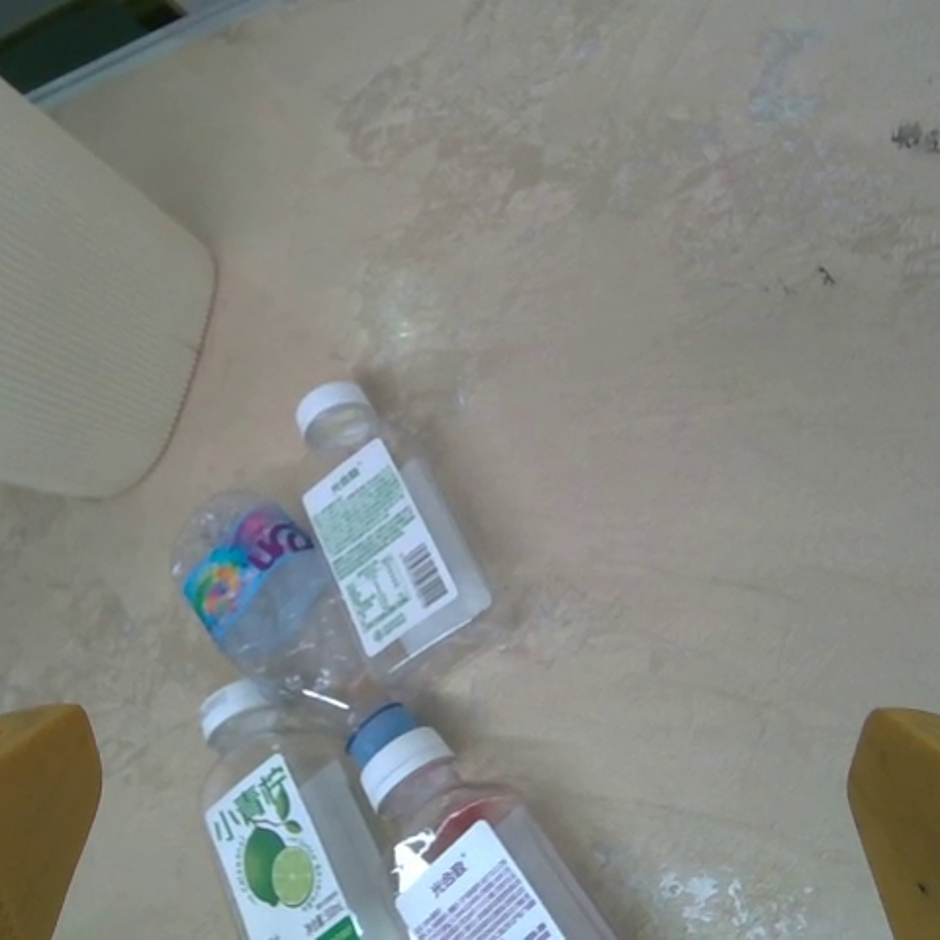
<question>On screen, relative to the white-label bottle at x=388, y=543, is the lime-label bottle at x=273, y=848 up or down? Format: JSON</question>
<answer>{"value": "down"}</answer>
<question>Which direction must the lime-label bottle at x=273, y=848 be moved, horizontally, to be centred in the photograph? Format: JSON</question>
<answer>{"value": "right"}</answer>
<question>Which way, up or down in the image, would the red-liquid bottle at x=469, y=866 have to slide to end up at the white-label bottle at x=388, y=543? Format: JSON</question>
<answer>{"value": "up"}</answer>
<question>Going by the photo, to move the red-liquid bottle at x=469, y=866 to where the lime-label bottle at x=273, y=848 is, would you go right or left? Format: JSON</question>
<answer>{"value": "left"}</answer>
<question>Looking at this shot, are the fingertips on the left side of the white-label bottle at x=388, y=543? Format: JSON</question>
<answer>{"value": false}</answer>
